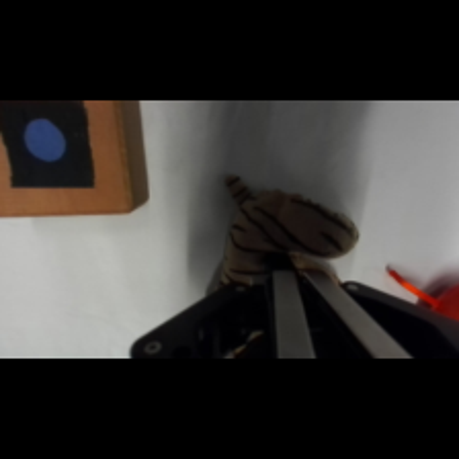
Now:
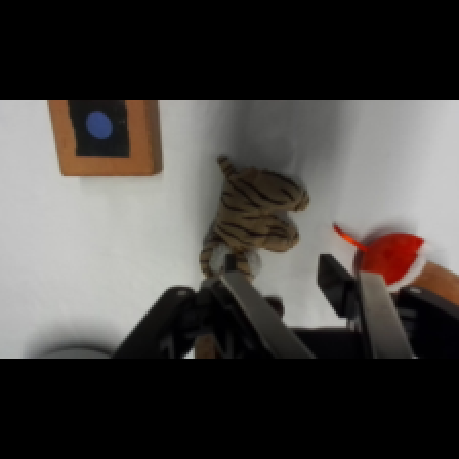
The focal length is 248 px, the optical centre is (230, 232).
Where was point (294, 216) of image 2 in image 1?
[332, 258]
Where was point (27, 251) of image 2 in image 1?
out of view
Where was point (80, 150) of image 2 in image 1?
[18, 179]
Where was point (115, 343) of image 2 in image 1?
hidden
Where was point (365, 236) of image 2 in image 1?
[429, 284]
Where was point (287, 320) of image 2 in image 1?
hidden
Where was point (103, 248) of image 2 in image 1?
[69, 307]
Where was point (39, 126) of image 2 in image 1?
out of view
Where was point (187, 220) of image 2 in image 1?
[184, 267]
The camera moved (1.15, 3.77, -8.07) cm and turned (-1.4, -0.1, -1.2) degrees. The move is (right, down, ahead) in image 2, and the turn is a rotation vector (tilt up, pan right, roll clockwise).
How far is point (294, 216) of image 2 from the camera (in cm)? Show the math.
In image 1: (332, 258)
Lens distortion: small
With the camera's turn undone = (332, 258) rotated by (1.4, 0.1, 1.2) degrees = (332, 254)
Parallax in x = 332 − 294 = 38 px
Pixels from centre = 332 − 230 = 102 px
Depth = (focal length × move right − pixels from centre × move ahead) / parallax = (248 × 1.15 − 102 × (-8.07)) / 38 = (285.2 − (-823.14)) / 38 = 1108.34 / 38 = 29.2 cm
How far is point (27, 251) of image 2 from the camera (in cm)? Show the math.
In image 1: out of view, so can't triangulate
Depth ≈ 29.7 cm
